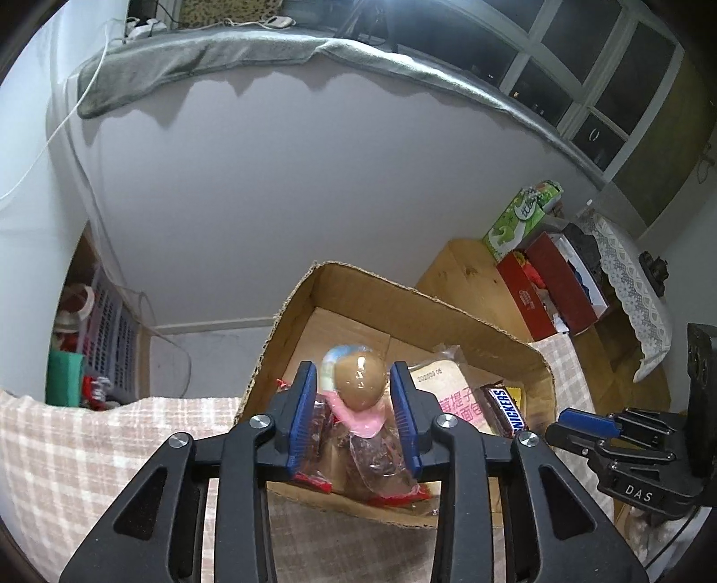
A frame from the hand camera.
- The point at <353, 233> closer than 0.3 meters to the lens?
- No
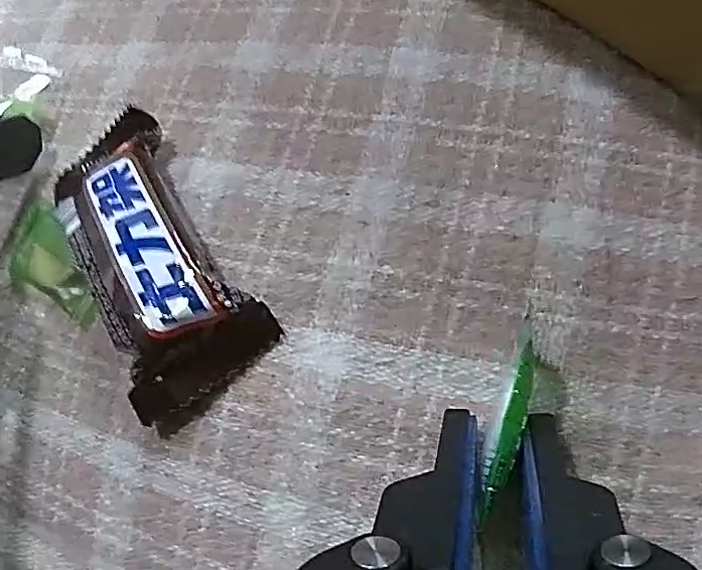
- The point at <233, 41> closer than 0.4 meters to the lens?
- Yes
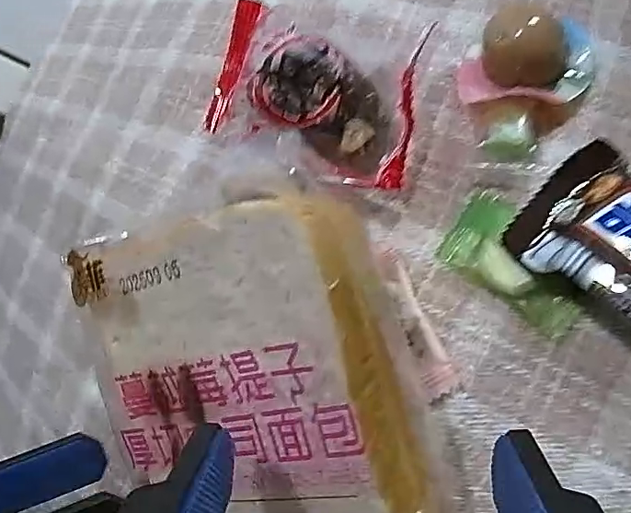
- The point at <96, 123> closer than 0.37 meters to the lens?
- Yes
